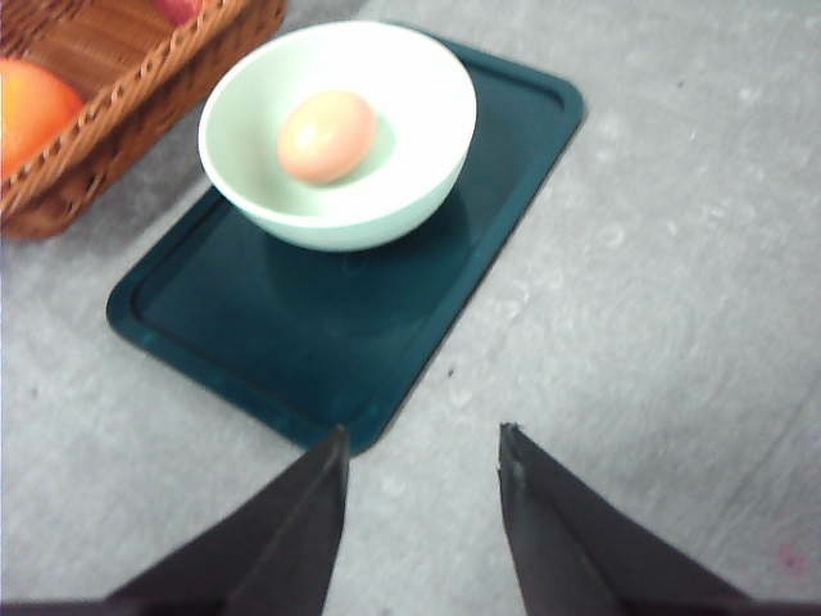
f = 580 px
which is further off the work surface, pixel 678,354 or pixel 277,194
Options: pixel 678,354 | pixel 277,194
pixel 277,194
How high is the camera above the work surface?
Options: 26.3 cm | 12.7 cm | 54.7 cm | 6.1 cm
26.3 cm
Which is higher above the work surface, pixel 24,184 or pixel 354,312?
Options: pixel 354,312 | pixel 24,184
pixel 24,184
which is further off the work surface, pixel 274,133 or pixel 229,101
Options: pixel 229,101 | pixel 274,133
pixel 229,101
